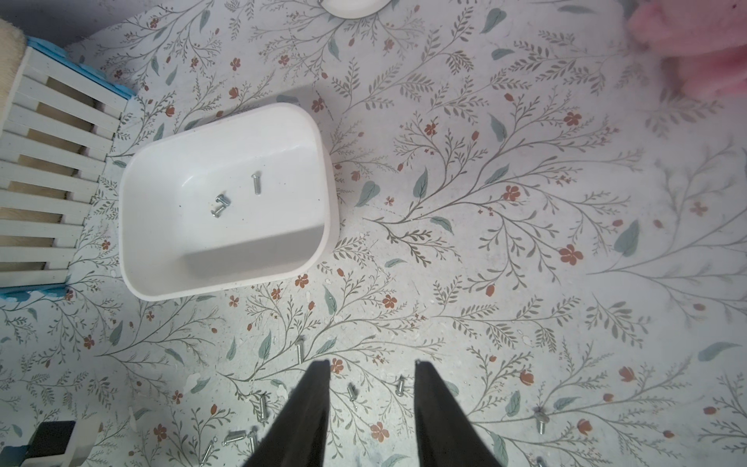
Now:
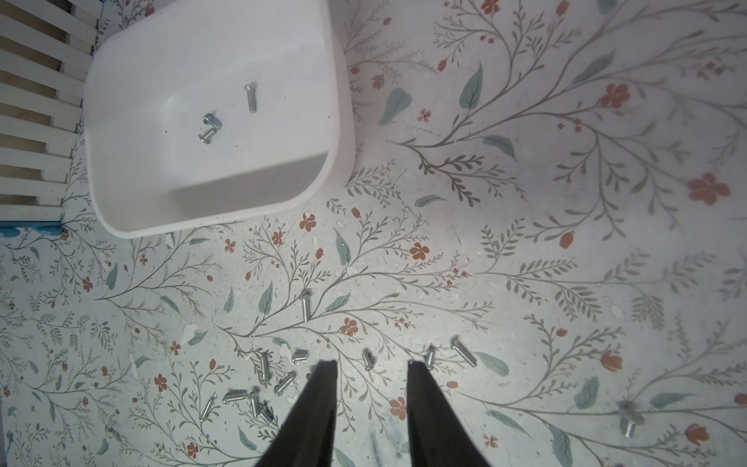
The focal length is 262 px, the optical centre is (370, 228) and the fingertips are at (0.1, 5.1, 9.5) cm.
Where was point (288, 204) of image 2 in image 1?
[293, 273]
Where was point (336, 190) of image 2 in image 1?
[326, 256]
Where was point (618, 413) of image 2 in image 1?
[534, 417]
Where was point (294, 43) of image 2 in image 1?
[292, 145]
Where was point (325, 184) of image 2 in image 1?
[322, 253]
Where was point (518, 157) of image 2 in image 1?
[454, 232]
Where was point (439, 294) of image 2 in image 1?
[405, 334]
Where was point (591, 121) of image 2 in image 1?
[498, 209]
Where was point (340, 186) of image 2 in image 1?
[328, 252]
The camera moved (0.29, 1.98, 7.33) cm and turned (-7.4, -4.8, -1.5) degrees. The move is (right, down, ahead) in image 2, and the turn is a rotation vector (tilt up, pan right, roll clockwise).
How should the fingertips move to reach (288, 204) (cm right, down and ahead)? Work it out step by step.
In image 1: (293, 273)
Lens distortion: small, but non-square pixels can throw off triangulation
Depth by eye ~ 17.2 cm
Right of the camera = (x - centre x) * depth / focal length = (288 - 370) * 17.2 / 262 = -5.4 cm
Down from the camera = (y - centre y) * depth / focal length = (204 - 228) * 17.2 / 262 = -1.6 cm
From the fingertips = (right, down, depth) - fingertips = (-5.4, -1.6, 17.2) - (0.1, 5.1, 9.5) = (-5.5, -6.7, 7.7) cm
Between the fingers? no
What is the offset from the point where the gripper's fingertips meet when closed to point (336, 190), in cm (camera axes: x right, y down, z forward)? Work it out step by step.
In image 1: (326, 256)
Lens distortion: small, but non-square pixels can throw off triangulation
Depth by eye ~ 21.2 cm
Right of the camera ~ -2.7 cm
Down from the camera ~ -2.9 cm
From the fingertips = (right, down, depth) - fingertips = (-2.7, -2.9, 21.2) - (0.1, 5.1, 9.5) = (-2.8, -8.0, 11.7) cm
Between the fingers? no
